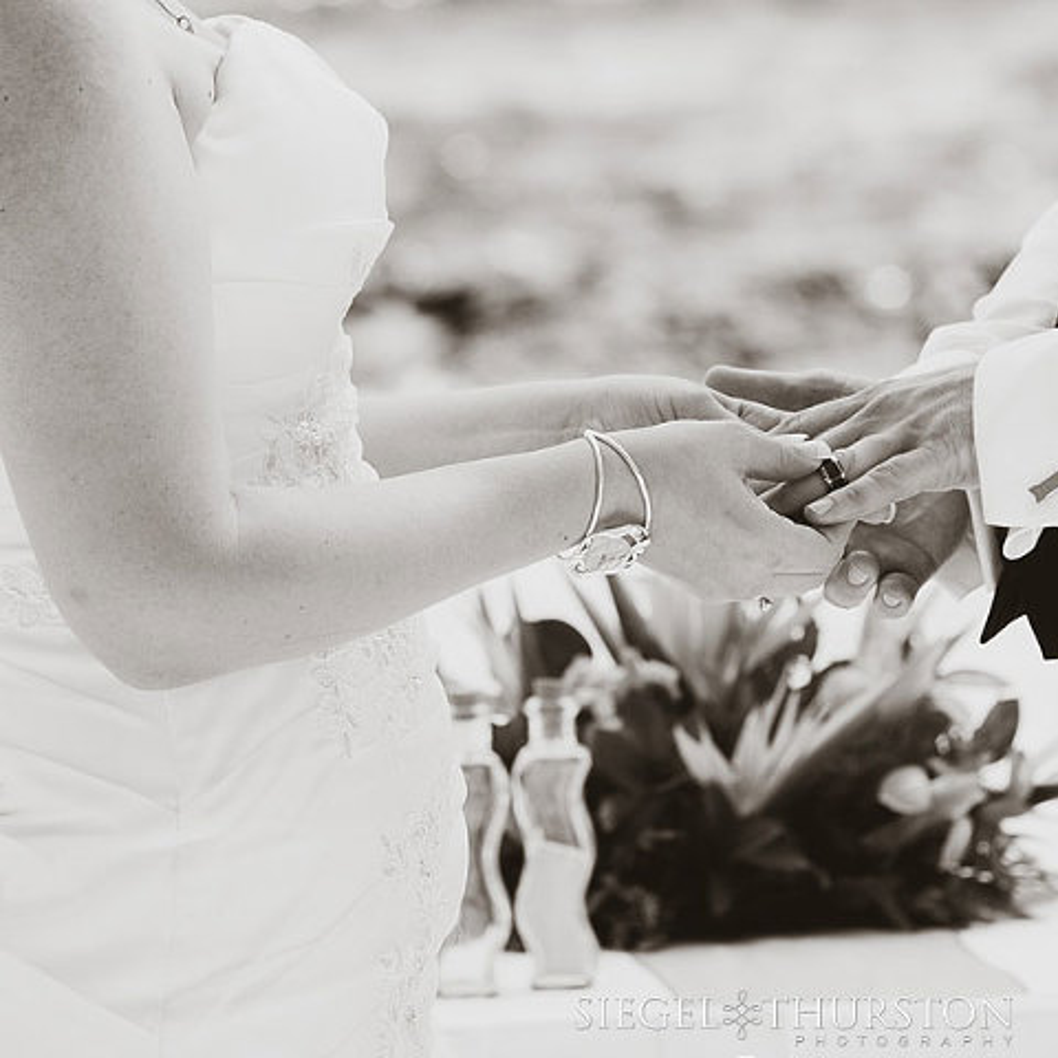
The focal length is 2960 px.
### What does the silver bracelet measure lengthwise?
approximately 0.06 m

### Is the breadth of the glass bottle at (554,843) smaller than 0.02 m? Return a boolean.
false

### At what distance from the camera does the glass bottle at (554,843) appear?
approximately 1.87 m

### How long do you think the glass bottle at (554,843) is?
approximately 0.19 m

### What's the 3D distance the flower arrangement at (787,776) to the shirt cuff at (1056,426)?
approximately 0.66 m

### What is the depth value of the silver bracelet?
approximately 1.30 m

